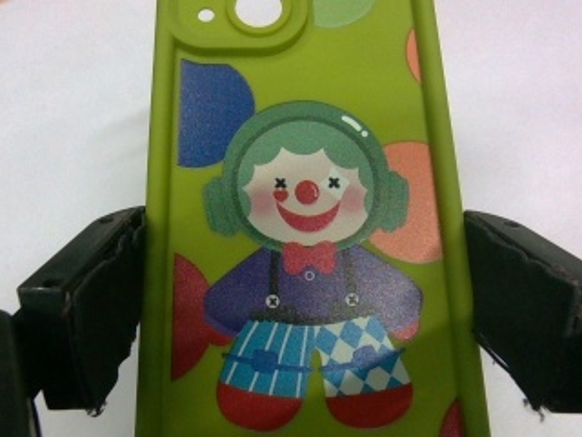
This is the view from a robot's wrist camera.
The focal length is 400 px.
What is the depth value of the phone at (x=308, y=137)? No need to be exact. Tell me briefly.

Along the camera's viewing axis, the phone at (x=308, y=137) is 9 centimeters out.

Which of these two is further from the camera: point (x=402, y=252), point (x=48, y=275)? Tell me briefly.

Seen from the camera, of point (x=402, y=252) and point (x=48, y=275) the further one is point (x=402, y=252).

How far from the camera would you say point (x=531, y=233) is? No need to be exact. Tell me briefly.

Point (x=531, y=233) sits 8 centimeters from the camera.

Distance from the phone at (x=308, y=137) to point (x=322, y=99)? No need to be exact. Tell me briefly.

Measured in 3D, the distance from point (x=322, y=99) to the phone at (x=308, y=137) is 1 centimeter.

